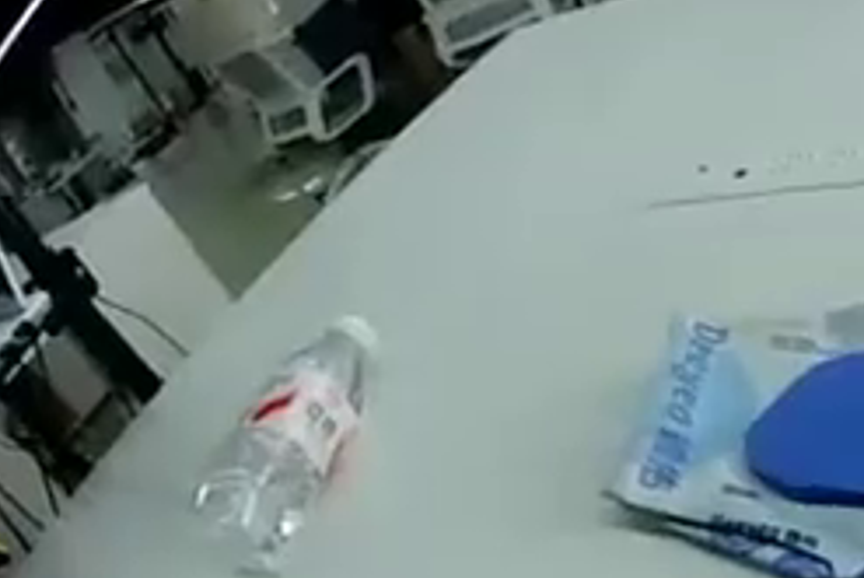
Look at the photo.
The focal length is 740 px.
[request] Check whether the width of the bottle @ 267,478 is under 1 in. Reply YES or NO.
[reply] NO
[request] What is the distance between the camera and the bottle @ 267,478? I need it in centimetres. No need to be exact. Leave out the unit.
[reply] 38
